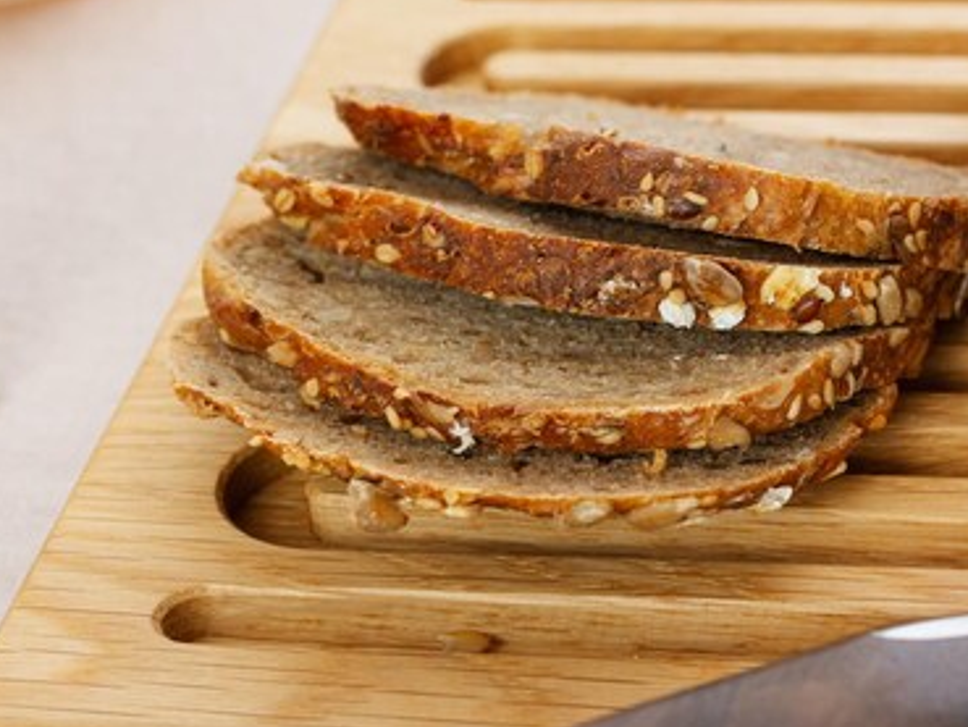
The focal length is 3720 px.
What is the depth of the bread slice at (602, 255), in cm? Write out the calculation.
Edge pixels: (247, 165), (951, 313)
Physical size ≈ 11.0 cm
Size in the image = sqrt((951 - 247)^2 + (313 - 165)^2) = 719 px
Depth = focal length * physical size / size in the image = 3720 * 11.0 / 719 = 56.9 cm
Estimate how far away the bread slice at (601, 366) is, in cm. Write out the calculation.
Edge pixels: (201, 274), (882, 385)
Physical size ≈ 10.4 cm
Size in the image = sqrt((882 - 201)^2 + (385 - 274)^2) = 690 px
Depth = focal length * physical size / size in the image = 3720 * 10.4 / 690 = 56.1 cm
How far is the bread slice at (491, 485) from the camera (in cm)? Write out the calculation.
Edge pixels: (171, 353), (889, 421)
Physical size ≈ 10.5 cm
Size in the image = sqrt((889 - 171)^2 + (421 - 353)^2) = 721 px
Depth = focal length * physical size / size in the image = 3720 * 10.5 / 721 = 54.2 cm
